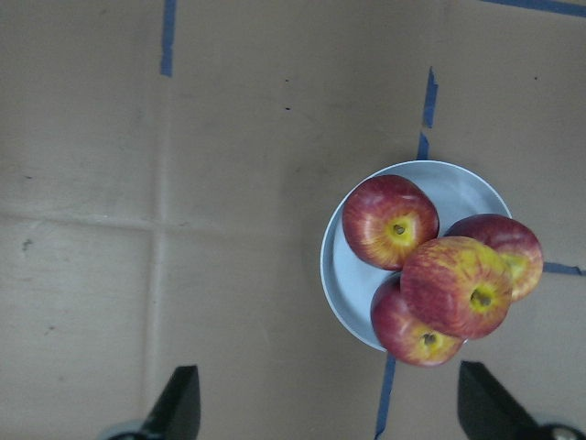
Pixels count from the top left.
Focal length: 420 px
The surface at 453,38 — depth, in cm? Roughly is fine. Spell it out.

Thirty-seven centimetres

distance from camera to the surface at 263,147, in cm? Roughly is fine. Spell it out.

Thirty-eight centimetres

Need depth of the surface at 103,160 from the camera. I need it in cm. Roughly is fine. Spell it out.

Thirty-seven centimetres

